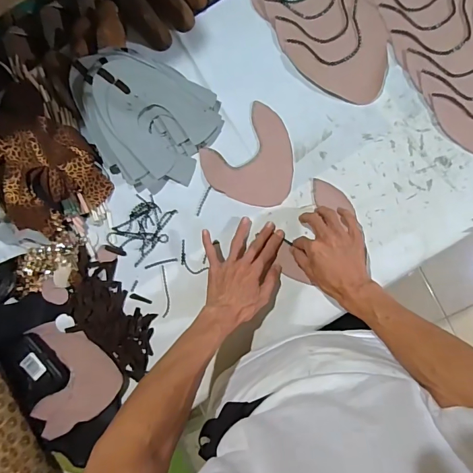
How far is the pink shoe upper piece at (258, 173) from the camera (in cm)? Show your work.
Endpoints: (256, 101), (256, 206)
Real size ≈ 18.1 cm
Size in pixels = 206 - 101 = 105 px
Focal length ≈ 380 px
Distance = focal length × real size / size in pixels = 380 × 18.1 / 105 = 65.5 cm
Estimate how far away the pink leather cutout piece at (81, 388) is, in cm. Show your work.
Endpoints: (52, 322), (52, 439)
Real size ≈ 20.3 cm
Size in pixels = 439 - 322 = 117 px
Distance = focal length × real size / size in pixels = 380 × 20.3 / 117 = 65.9 cm
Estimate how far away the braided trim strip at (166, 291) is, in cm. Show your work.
Endpoints: (164, 265), (165, 317)
Real size ≈ 9.1 cm
Size in pixels = √((165 - 164)² + (317 - 265)²) = 52 px
Distance = focal length × real size / size in pixels = 380 × 9.1 / 52 = 66.5 cm
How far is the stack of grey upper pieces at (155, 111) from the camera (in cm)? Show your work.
Endpoints: (73, 63), (211, 144)
Real size ≈ 27.5 cm
Size in pixels = √((211 - 73)² + (144 - 63)²) = 160 px
Distance = focal length × real size / size in pixels = 380 × 27.5 / 160 = 65.3 cm
